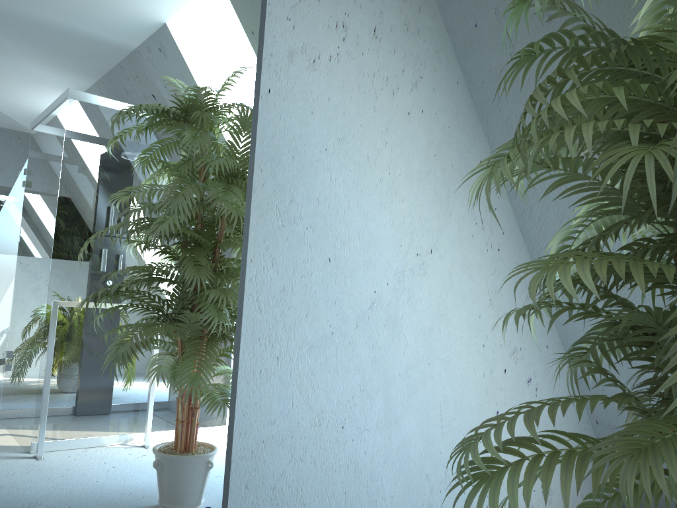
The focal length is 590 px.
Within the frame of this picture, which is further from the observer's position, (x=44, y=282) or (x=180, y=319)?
(x=180, y=319)

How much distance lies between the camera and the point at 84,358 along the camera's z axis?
1.37 meters

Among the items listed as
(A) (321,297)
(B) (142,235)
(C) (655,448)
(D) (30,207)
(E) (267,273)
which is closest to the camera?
(C) (655,448)

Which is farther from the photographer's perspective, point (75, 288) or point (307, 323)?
point (307, 323)

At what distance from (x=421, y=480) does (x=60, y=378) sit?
4.13ft

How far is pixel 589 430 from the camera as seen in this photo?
2736mm

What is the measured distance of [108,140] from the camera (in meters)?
1.41

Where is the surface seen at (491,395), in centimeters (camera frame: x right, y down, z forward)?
(60, 55, 229)

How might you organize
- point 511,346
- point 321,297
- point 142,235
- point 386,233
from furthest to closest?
1. point 511,346
2. point 386,233
3. point 321,297
4. point 142,235

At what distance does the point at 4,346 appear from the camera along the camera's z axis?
1264mm

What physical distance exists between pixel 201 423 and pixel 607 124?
119 cm

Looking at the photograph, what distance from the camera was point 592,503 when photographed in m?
1.04

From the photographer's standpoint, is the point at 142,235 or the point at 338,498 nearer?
the point at 142,235

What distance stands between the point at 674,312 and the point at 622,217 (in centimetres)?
57

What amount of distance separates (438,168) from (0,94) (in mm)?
1388

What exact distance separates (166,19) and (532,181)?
102cm

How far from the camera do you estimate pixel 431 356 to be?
208 cm

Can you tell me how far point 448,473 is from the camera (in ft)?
6.95

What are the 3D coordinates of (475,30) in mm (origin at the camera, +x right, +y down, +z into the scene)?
(490, -800, 2095)

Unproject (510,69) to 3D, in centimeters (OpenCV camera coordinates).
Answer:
(38, -40, 128)

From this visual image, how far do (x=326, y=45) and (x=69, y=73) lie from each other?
2.56ft

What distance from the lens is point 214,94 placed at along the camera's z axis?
1.59 m

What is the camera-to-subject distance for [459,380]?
7.11ft
